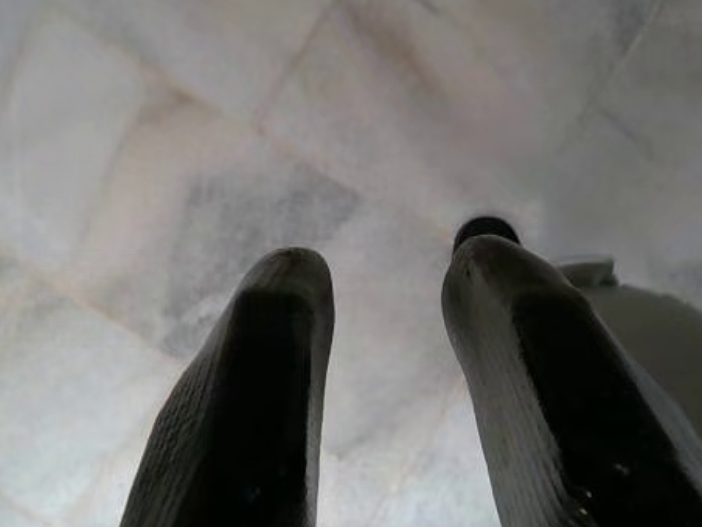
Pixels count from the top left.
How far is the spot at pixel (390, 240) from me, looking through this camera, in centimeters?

65.9 cm

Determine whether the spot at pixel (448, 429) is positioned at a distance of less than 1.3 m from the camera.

yes

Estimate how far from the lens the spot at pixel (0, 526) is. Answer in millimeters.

723 mm

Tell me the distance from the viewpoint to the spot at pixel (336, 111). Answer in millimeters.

660 mm

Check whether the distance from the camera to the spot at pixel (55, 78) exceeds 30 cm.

yes

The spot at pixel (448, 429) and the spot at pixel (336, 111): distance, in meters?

0.351 m

